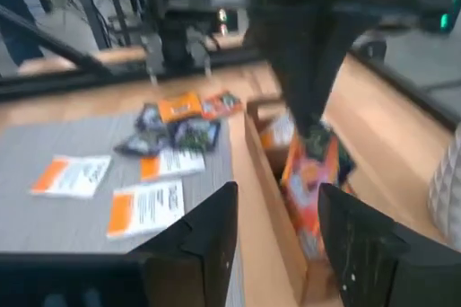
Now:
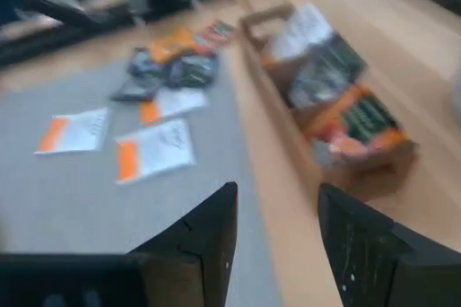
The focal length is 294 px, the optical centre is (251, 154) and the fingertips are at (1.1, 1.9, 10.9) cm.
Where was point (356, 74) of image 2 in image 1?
[347, 174]
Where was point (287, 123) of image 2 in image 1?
[279, 209]
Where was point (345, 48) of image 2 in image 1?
[340, 147]
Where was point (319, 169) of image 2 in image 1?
[306, 262]
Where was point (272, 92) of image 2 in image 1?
[267, 172]
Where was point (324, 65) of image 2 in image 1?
[318, 159]
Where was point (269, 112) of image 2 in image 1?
[263, 192]
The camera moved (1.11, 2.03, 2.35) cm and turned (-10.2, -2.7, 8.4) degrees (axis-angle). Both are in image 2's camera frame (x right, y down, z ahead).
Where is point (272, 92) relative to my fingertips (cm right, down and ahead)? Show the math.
Match in image 1: (267, 172)
Lens distortion: small
With the camera's turn undone = (267, 172) rotated by (10.2, 2.7, -8.4) degrees = (280, 116)
Disparity in y = 116 - 92 = 24 px
Pixels from centre = 116 - 154 = -38 px
Depth = (focal length * move down - pixels from centre * move ahead) / disparity = (294 * 2.03 - (-38) * 2.35) / 24 = (596.82 - (-89.3)) / 24 = 686.12 / 24 = 28.6 cm
Right of the camera = (x - centre x) * depth / focal length = (272 - 251) * 28.6 / 294 = 2.0 cm
Down from the camera = (y - centre y) * depth / focal length = (92 - 154) * 28.6 / 294 = -6.0 cm
Offset = (right, down, depth) - fingertips = (2.0, -6.0, 28.6) - (1.1, 1.9, 10.9) = (0.9, -7.9, 17.7) cm
Between the fingers? no
